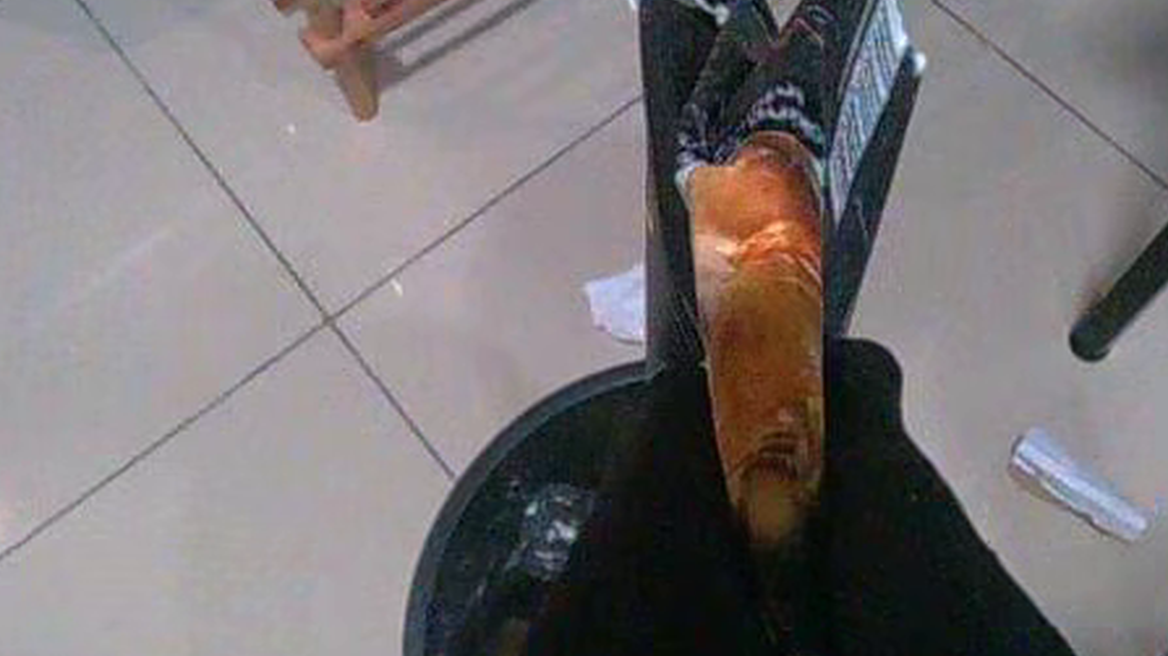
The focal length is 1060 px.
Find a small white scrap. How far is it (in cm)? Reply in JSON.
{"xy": [1083, 484], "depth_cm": 70.0}
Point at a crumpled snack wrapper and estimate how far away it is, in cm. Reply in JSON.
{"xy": [761, 270], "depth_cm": 8.0}
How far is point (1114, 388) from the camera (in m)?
0.740
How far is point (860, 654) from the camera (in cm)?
6.3
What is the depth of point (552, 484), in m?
0.534
